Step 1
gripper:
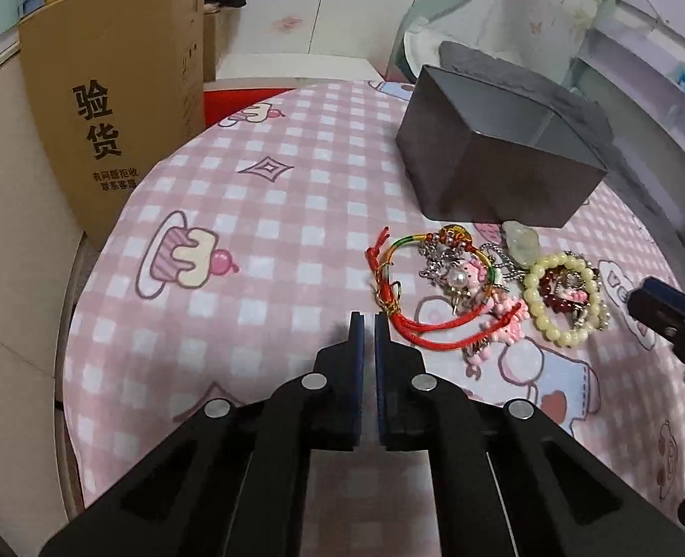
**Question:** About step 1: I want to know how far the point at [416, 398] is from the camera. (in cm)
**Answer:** Close to 7.5 cm.

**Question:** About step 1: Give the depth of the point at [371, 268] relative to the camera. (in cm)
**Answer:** Around 16.0 cm.

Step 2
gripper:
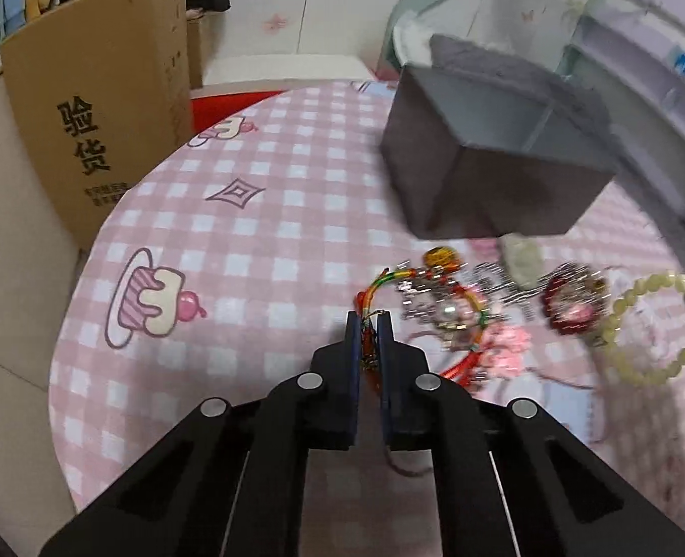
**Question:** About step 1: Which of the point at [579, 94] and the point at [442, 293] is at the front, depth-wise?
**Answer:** The point at [442, 293] sits closer.

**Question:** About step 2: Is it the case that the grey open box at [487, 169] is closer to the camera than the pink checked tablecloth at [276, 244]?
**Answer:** Yes.

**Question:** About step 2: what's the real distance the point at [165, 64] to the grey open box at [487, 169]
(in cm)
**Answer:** Roughly 71.6 cm.

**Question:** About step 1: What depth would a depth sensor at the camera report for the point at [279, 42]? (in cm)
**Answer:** About 101.1 cm from the camera.

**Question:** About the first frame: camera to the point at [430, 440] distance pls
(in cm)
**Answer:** Roughly 6.6 cm from the viewpoint.

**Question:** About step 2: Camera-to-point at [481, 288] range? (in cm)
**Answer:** 16.0 cm.

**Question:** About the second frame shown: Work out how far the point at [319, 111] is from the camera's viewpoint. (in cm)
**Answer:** Around 22.9 cm.

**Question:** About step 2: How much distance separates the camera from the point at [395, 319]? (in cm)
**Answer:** Its depth is about 14.4 cm.

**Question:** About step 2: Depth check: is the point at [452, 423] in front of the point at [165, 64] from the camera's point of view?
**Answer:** Yes.

